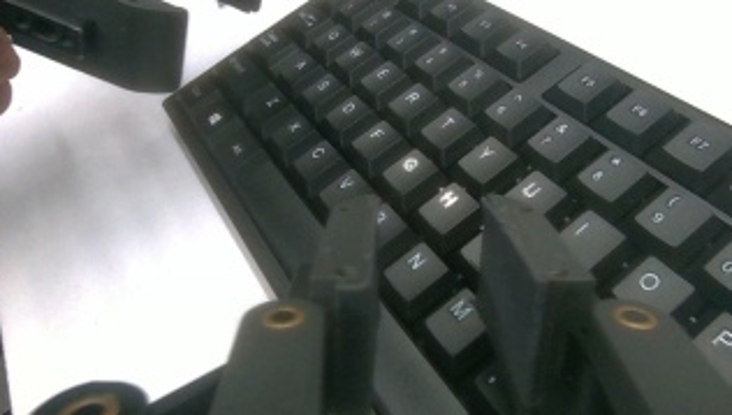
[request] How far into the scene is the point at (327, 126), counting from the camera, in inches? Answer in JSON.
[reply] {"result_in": 7.1}
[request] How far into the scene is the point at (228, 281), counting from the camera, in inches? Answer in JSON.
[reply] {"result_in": 7.0}
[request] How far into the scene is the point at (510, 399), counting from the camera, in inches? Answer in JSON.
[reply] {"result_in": 4.3}
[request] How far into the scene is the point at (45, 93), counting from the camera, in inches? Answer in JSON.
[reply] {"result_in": 11.3}
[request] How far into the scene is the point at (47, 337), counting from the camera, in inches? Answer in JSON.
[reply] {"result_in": 7.4}
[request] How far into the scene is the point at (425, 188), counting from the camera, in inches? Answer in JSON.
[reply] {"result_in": 5.9}
